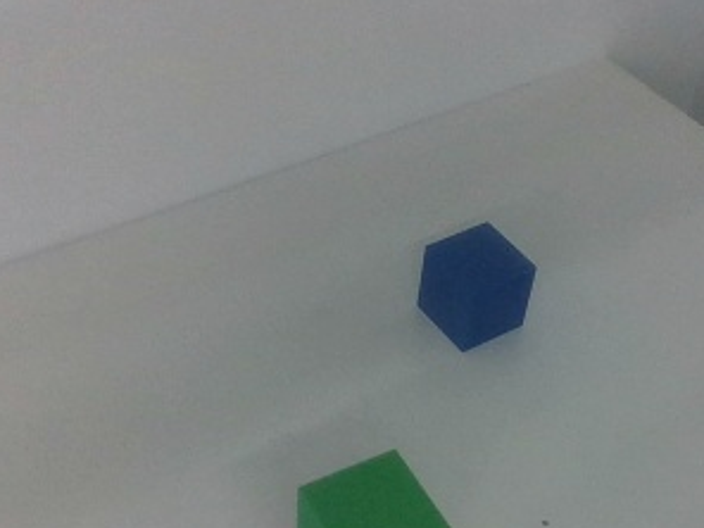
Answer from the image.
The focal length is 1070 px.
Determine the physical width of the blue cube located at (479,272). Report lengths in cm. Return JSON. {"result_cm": 7.4}
